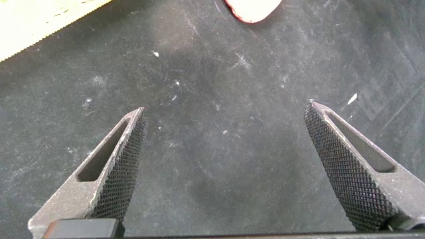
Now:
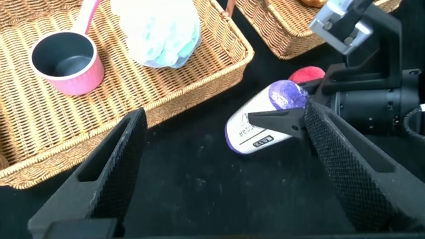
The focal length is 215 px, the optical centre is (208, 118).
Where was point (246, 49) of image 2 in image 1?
out of view
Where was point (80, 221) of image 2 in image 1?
on the gripper
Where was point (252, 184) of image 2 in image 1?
[178, 145]
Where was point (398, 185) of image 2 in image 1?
on the gripper
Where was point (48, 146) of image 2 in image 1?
out of view
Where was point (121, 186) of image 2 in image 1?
on the gripper
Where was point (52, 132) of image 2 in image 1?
out of view
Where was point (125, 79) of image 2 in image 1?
out of view
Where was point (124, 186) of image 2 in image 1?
on the gripper
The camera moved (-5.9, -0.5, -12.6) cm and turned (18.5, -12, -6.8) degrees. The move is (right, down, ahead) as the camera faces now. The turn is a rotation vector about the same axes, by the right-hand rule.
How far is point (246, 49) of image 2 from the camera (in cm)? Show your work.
Match in image 1: out of view, so can't triangulate
Depth: about 34.9 cm
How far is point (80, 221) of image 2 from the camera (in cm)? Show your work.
Match in image 1: it moves with the camera, so can't triangulate
Depth: about 6.0 cm
